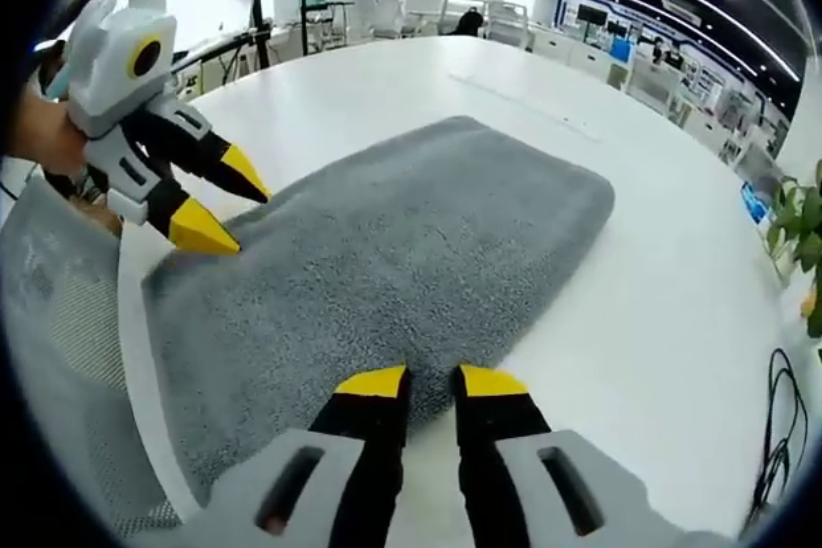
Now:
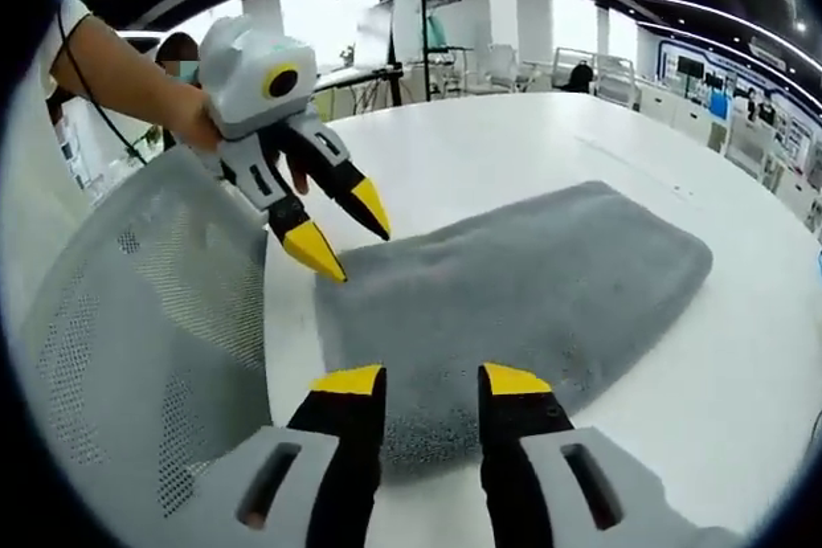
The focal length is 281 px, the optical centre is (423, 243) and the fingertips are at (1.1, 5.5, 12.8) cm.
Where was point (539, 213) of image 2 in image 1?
[393, 155]
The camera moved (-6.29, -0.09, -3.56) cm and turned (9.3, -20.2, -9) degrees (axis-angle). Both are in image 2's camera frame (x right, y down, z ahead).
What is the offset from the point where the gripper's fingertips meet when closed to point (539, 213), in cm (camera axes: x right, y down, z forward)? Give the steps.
Match in image 1: (393, 155)
Lens distortion: too large to triangulate
Depth by eye ≈ 29.5 cm
Right of the camera ≈ 12.9 cm
Down from the camera ≈ -3.3 cm
Offset = (right, down, depth) - fingertips = (12.9, -3.3, 29.5) - (1.1, 5.5, 12.8) = (11.8, -8.8, 16.7) cm
Would the fingertips close on that exact spot? no
